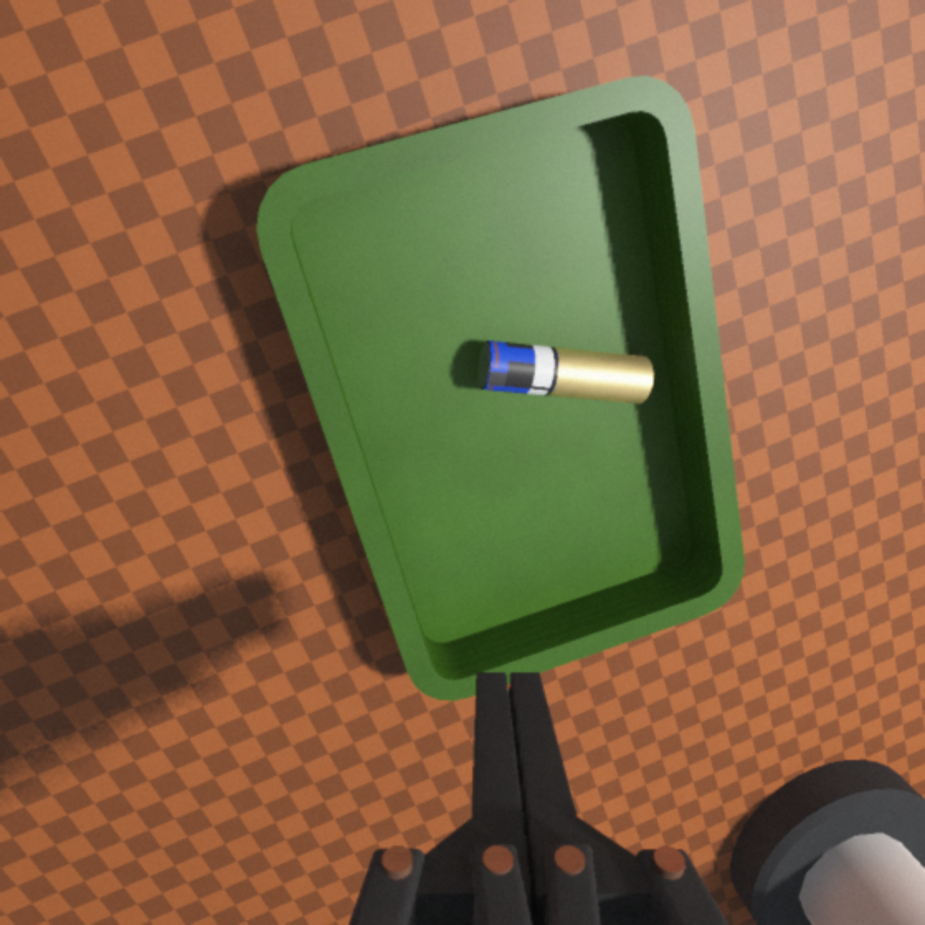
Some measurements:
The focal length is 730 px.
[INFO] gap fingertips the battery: 96 mm
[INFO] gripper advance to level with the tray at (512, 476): 87 mm
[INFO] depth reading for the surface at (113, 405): 203 mm
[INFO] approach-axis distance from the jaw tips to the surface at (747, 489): 105 mm
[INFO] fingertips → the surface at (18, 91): 184 mm
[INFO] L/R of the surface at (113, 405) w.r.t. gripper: Left
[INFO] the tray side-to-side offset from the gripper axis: 8 mm right
